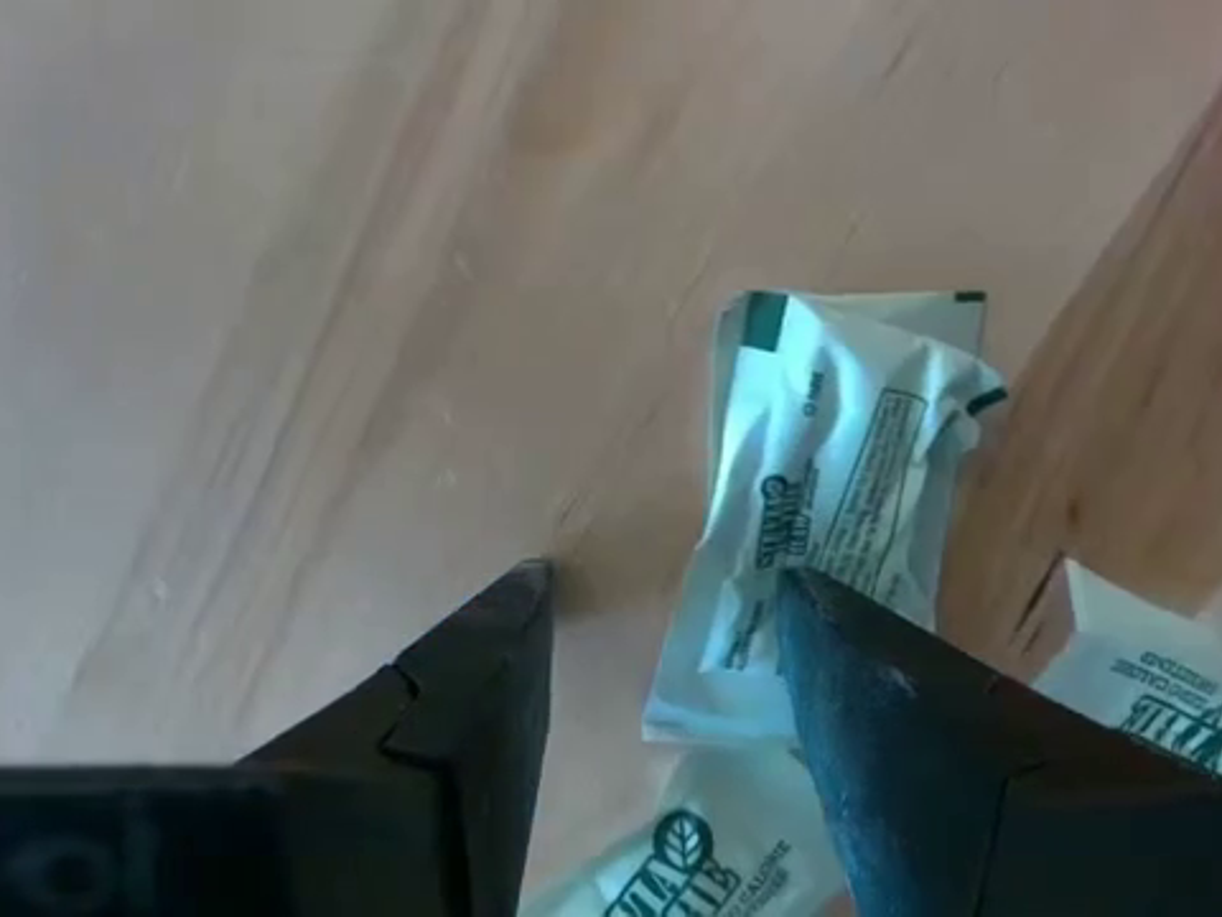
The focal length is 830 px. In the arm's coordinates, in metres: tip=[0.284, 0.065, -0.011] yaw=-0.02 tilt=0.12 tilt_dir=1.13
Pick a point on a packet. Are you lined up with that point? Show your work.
Packet: at (742, 551)
Where the gripper would land: (682, 610)
Error right in the image: about 0.005 m
Error up in the image: about 0.012 m
Image right, in the arm's axes = (cos(yaw), sin(yaw)) = (cos(-0.02), sin(-0.02)) = (1.000, -0.020)
Image up, in the arm's axes = (-sin(yaw), cos(yaw)) = (0.020, 1.000)
Move = error right * image right + error up * image up = 0.005 * (1.000, -0.020) + 0.012 * (0.020, 1.000) = (0.005, 0.012) m
Target = tip + move = (0.284, 0.065) + (0.005, 0.012) = (0.289, 0.077) m
Distance to move = sqrt(0.005^2 + 0.012^2) = 0.013 m
Lined up (within 0.02 m)? 0.013 < 0.02, so yes
